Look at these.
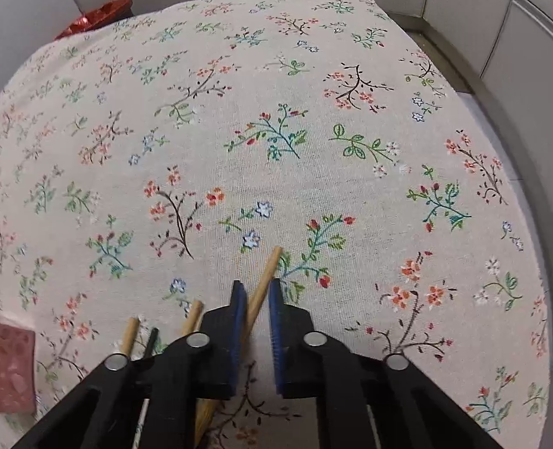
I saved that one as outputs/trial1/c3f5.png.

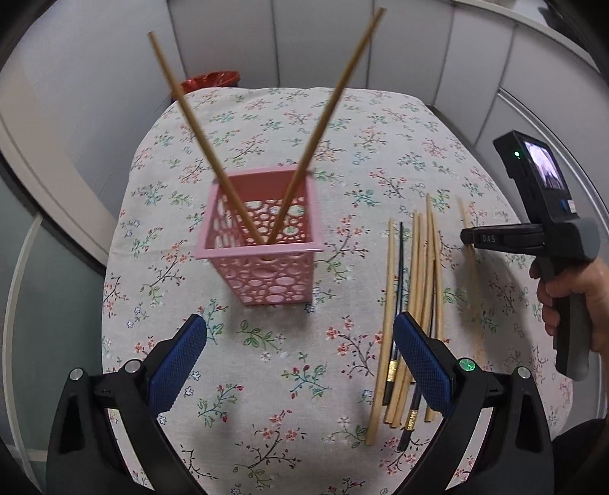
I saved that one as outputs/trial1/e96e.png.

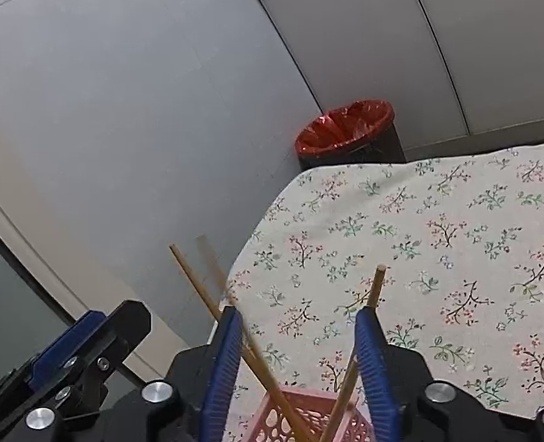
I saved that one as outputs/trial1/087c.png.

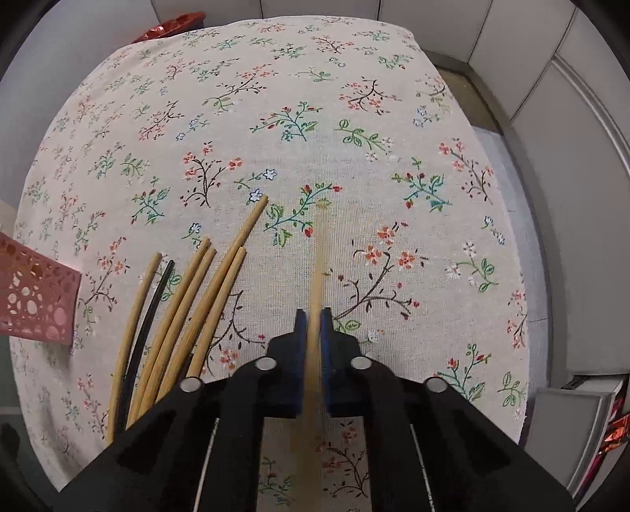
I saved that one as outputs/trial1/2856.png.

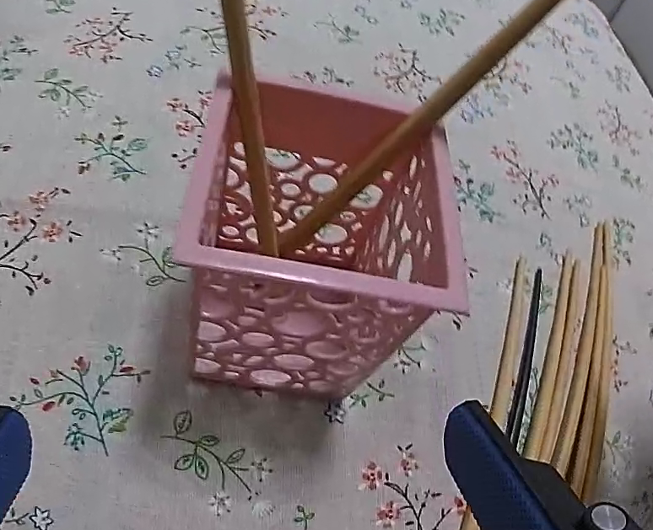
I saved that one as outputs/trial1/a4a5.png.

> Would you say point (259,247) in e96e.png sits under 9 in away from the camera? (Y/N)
Y
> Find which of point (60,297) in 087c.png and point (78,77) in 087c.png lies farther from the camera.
Probably point (78,77) in 087c.png.
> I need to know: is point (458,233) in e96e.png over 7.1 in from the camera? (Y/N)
Y
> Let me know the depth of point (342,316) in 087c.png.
About 17.2 in from the camera.
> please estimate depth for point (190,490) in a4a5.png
7.2 in, roughly.
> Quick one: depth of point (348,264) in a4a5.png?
Roughly 9.6 in.
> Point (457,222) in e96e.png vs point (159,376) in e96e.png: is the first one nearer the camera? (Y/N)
N
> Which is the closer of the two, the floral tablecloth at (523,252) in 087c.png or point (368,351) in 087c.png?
The nearer one is point (368,351) in 087c.png.
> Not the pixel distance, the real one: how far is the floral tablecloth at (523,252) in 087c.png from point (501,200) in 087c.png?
Roughly 3.7 in in a straight line.
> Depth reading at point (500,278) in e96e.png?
It's roughly 8.4 in from the lens.
